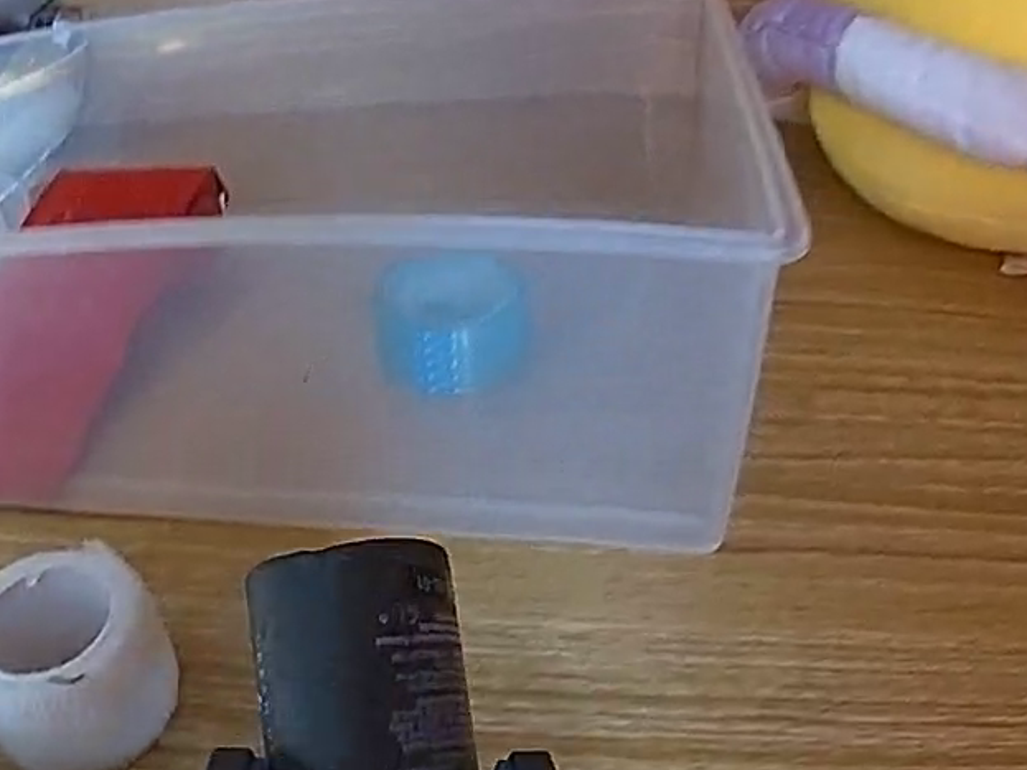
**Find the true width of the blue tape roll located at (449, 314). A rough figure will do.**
Roughly 26 mm.

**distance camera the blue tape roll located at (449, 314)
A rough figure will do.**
Maybe 170 mm.

